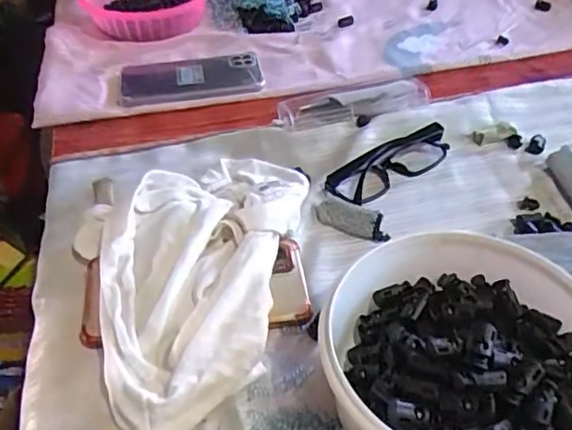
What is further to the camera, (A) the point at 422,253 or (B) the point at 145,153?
(B) the point at 145,153

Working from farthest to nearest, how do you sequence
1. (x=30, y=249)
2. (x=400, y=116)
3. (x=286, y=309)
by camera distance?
(x=30, y=249) > (x=400, y=116) > (x=286, y=309)

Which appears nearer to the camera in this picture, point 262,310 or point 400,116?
point 262,310

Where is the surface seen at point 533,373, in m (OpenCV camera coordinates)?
(0.132, 0.084, 0.311)

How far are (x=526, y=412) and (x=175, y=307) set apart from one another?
0.228 metres

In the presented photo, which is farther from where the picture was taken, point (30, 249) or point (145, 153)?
point (30, 249)

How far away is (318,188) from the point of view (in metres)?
0.524

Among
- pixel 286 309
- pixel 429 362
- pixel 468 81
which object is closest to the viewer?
pixel 429 362

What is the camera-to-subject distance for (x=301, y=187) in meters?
0.483

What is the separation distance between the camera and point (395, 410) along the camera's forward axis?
0.313 m

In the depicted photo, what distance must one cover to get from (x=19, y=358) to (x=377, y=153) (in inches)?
24.39

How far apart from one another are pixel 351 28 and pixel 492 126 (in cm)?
33.2

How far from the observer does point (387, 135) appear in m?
0.576

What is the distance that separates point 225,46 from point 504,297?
57.1 centimetres

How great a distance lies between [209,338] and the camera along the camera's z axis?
0.375 m

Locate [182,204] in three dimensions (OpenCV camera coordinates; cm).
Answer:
(-8.6, -0.9, 47.8)

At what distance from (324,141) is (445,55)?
240 mm

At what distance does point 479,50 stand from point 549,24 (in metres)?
0.130

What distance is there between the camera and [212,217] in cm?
45.9

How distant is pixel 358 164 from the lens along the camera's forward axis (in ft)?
1.754

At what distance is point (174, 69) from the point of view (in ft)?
2.455

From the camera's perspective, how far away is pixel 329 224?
507 mm

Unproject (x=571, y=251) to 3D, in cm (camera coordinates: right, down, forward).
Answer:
(20.7, 2.7, 42.5)
